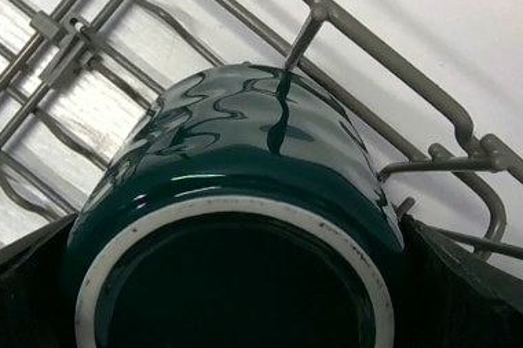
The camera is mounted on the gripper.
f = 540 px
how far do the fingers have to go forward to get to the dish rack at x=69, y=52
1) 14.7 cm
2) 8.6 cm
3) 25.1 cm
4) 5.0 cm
2)
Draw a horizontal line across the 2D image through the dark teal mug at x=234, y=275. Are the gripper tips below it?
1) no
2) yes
1)
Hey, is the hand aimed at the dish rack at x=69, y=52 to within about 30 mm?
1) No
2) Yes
1)
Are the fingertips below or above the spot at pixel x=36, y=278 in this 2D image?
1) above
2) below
1)
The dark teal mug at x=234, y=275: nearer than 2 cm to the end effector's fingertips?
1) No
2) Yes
1)
